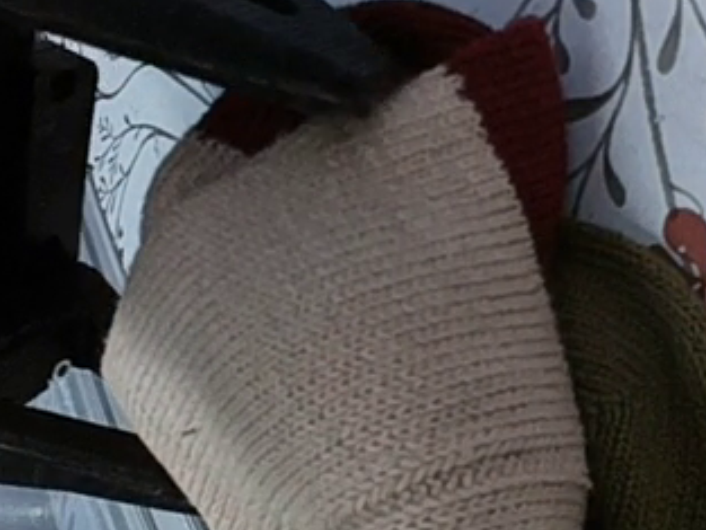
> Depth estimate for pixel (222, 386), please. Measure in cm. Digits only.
9
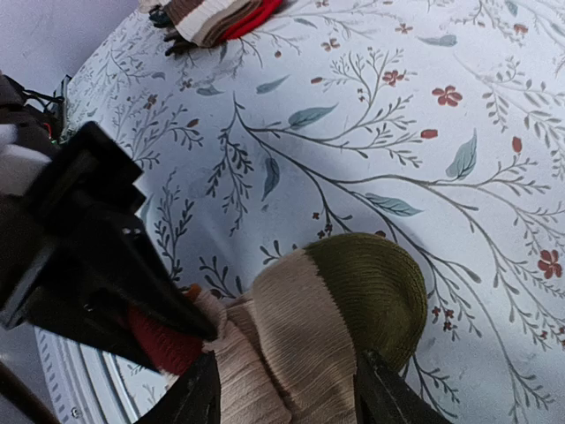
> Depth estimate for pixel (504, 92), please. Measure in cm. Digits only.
13
